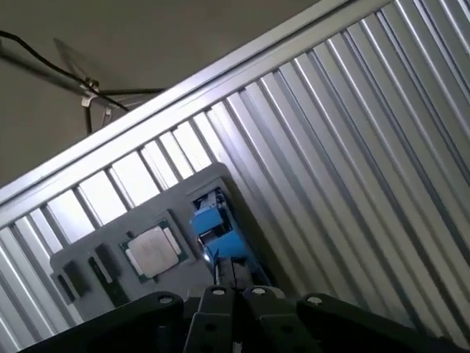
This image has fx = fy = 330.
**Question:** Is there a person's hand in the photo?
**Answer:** No, none is visible.

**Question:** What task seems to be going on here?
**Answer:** The gripper seems to be picking up or placing the blue part in the grey holder.

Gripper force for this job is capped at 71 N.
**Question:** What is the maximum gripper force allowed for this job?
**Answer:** 71 N

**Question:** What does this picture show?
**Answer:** A dark gripper reaches towards a grey holder with a square silver chip and a blue part in it, resting on a ribbed metal surface.

**Question:** For a 2.9 cm opening, is the small square silver chip located at [153, 245] narrow enough?
**Answer:** No

